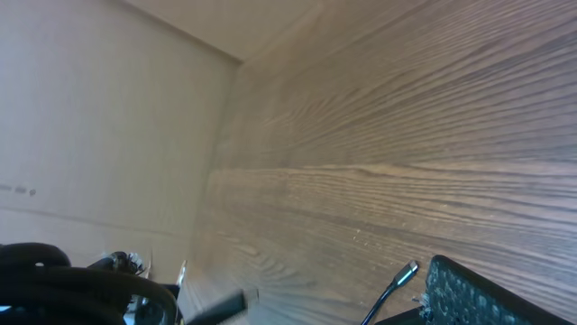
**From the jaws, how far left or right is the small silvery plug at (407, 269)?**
Right 120 millimetres

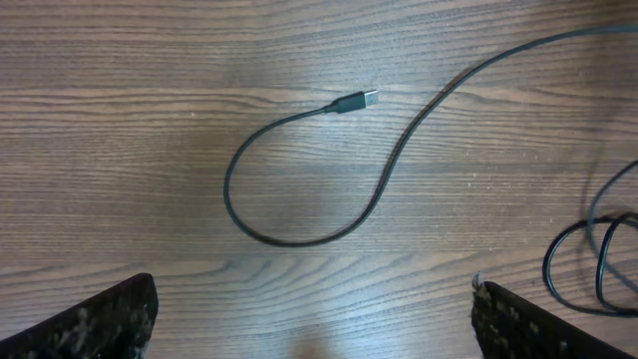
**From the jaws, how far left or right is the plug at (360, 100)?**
Right 37 millimetres

